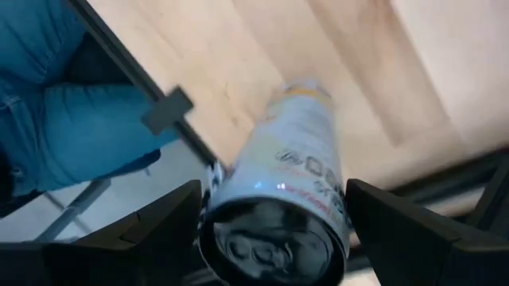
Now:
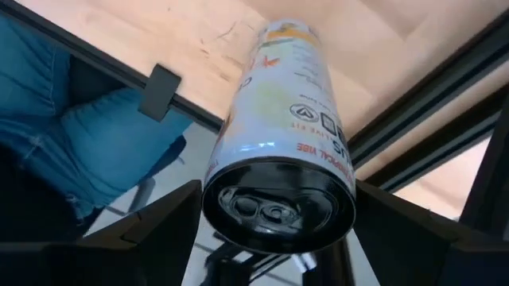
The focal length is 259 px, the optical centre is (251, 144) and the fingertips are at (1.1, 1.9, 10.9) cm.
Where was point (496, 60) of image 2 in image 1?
[460, 193]
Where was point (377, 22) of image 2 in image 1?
[374, 123]
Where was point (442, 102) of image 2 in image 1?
[419, 205]
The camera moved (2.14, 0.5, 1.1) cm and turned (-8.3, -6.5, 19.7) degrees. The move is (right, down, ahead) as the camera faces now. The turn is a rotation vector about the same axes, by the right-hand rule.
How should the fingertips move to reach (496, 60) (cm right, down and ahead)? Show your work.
In image 1: (460, 193)
Lens distortion: small
Without the rotation = (460, 193) rotated by (8.3, 6.5, -19.7) degrees = (512, 72)
Parallax in x = 512 − 496 = 16 px
Pixels from centre = 512 − 251 = 261 px
Depth = (focal length × move right − pixels from centre × move ahead) ÷ parallax = (259 × 2.14 − 261 × 1.1) ÷ 16 = (554.26 − 287.1) ÷ 16 = 267.16 ÷ 16 = 16.7 cm
Right of the camera ≈ 16.0 cm
Down from the camera ≈ -5.5 cm
Offset = (right, down, depth) − fingertips = (16.0, -5.5, 16.7) − (1.1, 1.9, 10.9) = (14.9, -7.4, 5.8) cm
Between the fingers? no
